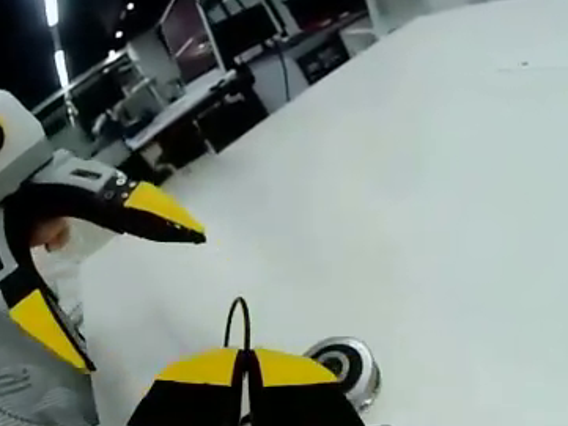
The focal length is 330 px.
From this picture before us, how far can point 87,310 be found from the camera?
34.6cm

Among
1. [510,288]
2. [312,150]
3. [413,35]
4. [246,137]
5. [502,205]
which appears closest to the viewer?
[510,288]

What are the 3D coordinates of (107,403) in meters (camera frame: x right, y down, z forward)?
(-0.132, 0.155, 0.205)

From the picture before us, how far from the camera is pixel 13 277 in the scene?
0.130m

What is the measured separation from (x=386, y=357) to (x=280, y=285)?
0.346ft

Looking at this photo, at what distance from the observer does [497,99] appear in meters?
0.299

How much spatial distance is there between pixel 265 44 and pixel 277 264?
250.4 centimetres

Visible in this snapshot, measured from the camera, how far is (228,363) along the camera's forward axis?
90mm

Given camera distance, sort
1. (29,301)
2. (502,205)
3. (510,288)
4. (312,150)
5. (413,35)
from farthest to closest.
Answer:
1. (413,35)
2. (312,150)
3. (502,205)
4. (510,288)
5. (29,301)

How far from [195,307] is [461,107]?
34.1 cm

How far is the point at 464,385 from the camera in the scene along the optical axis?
0.124 metres

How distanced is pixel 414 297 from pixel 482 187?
0.346 ft

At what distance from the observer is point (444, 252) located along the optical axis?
196 mm

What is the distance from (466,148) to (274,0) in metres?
3.768

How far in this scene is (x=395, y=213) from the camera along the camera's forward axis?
0.820 ft

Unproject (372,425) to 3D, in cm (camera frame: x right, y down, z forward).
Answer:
(4.4, 10.1, 13.2)

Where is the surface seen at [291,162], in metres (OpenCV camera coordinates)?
(0.010, -0.063, 0.418)

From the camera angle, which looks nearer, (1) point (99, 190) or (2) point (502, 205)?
(1) point (99, 190)

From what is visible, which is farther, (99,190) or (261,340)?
(261,340)

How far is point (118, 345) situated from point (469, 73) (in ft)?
1.746

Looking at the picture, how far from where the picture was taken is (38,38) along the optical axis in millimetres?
2606

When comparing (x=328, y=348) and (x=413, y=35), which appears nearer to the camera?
(x=328, y=348)

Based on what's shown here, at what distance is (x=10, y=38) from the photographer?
2.198 metres
